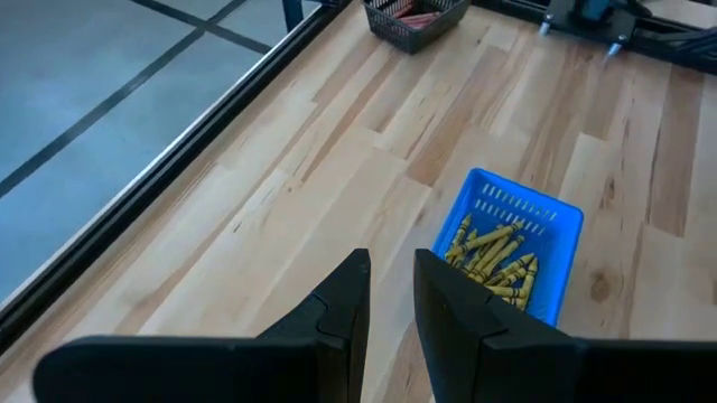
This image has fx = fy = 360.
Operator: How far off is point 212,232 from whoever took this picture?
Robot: 40.0 cm.
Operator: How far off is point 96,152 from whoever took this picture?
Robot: 159.2 cm.
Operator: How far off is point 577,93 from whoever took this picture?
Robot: 50.8 cm.
